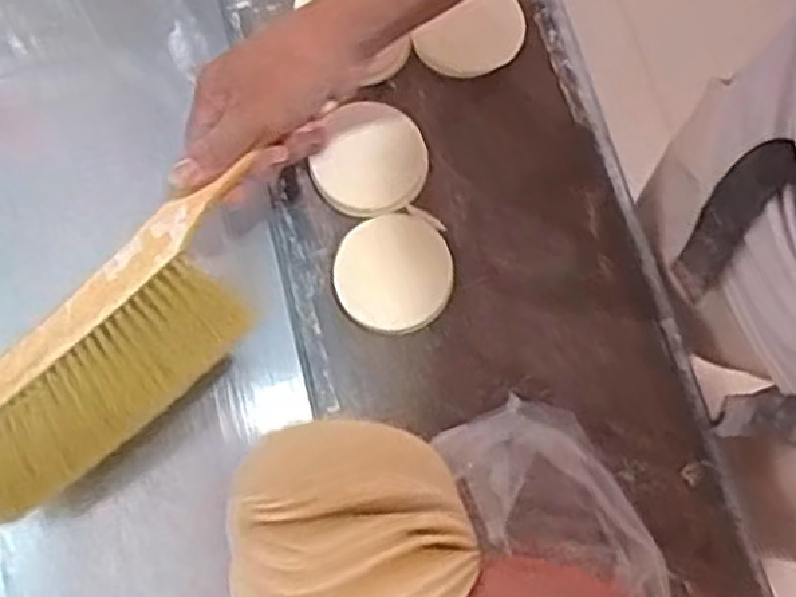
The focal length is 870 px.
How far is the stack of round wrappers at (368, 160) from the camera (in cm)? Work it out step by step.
Edges: (307, 161), (429, 161)
True size ≈ 9.4 cm
Apparent size = 429 - 307 = 122 px
Depth = focal length * true size / apparent size = 870 * 9.4 / 122 = 67.0 cm
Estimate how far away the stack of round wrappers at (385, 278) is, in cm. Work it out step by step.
Edges: (393, 212), (393, 336)
True size ≈ 9.1 cm
Apparent size = 336 - 212 = 124 px
Depth = focal length * true size / apparent size = 870 * 9.1 / 124 = 63.8 cm
